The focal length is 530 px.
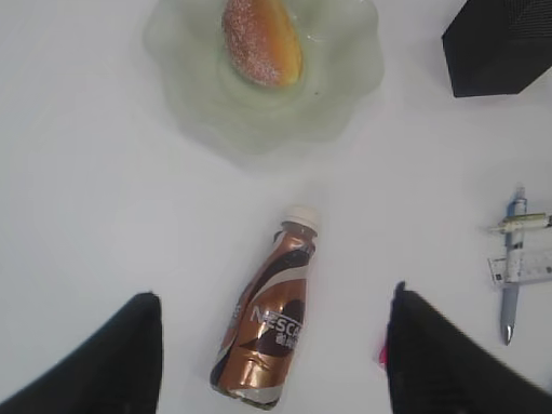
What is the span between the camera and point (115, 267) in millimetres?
470

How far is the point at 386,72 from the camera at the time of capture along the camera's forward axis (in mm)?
545

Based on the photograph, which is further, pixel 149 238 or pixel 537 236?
pixel 537 236

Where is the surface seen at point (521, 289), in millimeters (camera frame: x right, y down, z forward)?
(226, 76, 502)

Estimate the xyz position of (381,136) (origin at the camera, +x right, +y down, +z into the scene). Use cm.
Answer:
(10.5, -7.0, 52.7)

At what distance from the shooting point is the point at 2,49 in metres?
0.509

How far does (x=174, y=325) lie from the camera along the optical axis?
46.3 centimetres

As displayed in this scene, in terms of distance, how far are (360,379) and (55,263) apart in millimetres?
284

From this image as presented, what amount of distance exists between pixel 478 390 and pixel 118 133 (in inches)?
18.35

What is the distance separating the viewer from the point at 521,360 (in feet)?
1.596

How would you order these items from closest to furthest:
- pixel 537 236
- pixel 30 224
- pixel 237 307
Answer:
pixel 237 307 < pixel 30 224 < pixel 537 236

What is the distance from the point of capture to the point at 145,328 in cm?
10.3

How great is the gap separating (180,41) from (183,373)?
29.9cm

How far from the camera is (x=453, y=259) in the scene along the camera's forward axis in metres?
0.503

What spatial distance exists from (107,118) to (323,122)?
20.5 cm

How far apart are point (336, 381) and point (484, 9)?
0.350 metres

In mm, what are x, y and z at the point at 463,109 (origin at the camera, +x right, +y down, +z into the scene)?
(191, -99, 543)

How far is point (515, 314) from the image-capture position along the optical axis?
0.489 m

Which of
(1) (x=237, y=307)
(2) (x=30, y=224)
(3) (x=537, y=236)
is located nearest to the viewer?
(1) (x=237, y=307)

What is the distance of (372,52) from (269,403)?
316mm

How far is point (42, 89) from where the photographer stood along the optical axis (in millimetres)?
503

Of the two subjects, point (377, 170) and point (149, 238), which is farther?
point (377, 170)
